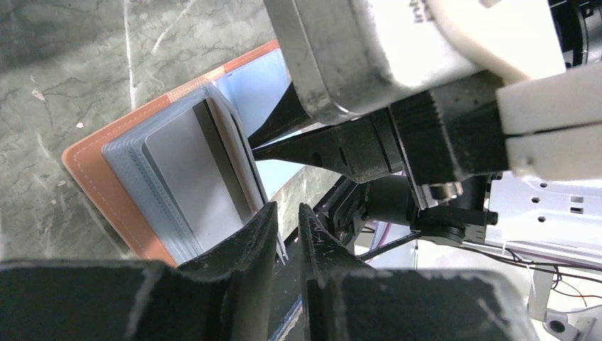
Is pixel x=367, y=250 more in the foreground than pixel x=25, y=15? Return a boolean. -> false
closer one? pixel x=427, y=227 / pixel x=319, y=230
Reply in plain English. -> Of pixel x=319, y=230 and pixel x=427, y=227, the one nearer the lens is pixel x=319, y=230.
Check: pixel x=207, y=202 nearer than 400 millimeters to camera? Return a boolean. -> true
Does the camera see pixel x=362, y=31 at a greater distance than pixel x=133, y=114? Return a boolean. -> false
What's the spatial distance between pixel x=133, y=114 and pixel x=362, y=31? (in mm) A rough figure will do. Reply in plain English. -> Measured in 3D, the distance from pixel x=133, y=114 to pixel x=362, y=31 is 135 millimeters.
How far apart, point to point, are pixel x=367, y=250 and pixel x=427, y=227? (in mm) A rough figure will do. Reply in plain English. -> In the real scene, pixel x=367, y=250 and pixel x=427, y=227 are separated by 133 millimeters, point to point.
